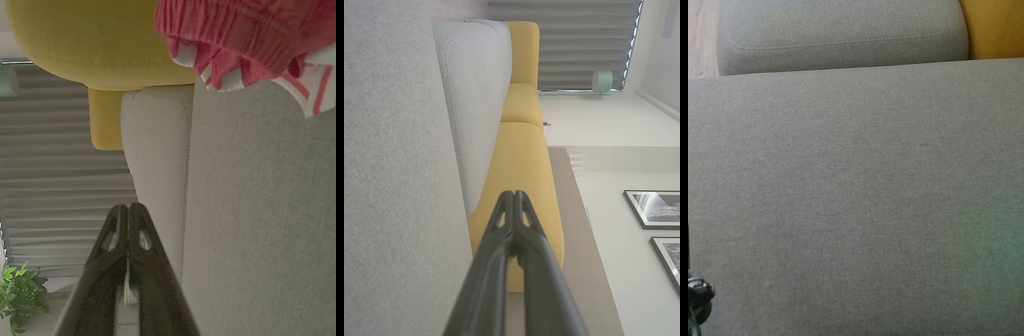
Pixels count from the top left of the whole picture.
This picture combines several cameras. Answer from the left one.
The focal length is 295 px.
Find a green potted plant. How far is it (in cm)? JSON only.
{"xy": [18, 294], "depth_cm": 353.4}
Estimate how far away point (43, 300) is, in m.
3.77
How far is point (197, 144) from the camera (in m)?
0.37
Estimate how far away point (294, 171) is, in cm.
17.7
